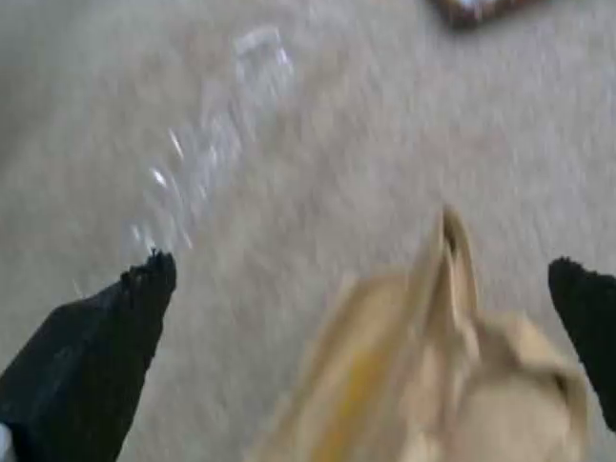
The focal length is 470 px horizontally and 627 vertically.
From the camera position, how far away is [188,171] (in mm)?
301

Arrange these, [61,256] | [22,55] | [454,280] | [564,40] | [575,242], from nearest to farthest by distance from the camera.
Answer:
[454,280], [575,242], [61,256], [564,40], [22,55]

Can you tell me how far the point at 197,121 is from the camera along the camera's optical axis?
32.2 centimetres

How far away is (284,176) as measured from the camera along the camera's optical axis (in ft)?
0.95

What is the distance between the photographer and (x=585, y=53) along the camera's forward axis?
310mm

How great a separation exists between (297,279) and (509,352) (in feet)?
0.39

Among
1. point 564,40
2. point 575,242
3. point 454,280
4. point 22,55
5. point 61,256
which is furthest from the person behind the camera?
point 22,55

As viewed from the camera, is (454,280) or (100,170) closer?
(454,280)

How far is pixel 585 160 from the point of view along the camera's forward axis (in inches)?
10.54

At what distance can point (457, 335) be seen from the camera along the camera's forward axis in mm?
163

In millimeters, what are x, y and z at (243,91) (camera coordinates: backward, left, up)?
(-331, 45, 72)

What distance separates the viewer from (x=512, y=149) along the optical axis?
0.913ft

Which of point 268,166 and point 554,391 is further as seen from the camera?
point 268,166

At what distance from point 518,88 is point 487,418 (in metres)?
0.20

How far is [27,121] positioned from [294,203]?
0.21m

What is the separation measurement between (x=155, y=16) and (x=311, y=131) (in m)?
0.17

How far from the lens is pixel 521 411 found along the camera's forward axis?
6.26 inches

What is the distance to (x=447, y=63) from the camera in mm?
321

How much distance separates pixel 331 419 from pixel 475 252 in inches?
4.69

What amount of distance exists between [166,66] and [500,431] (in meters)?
0.30

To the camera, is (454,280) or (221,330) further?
(221,330)

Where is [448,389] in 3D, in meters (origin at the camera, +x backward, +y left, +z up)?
(-0.162, -0.050, -0.043)

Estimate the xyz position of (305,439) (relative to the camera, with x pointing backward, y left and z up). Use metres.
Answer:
(-0.173, 0.001, -0.060)
